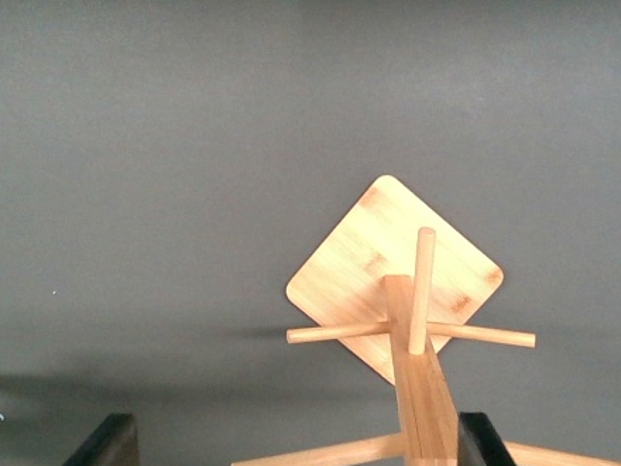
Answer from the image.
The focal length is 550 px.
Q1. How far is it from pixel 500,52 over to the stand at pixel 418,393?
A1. 0.371 meters

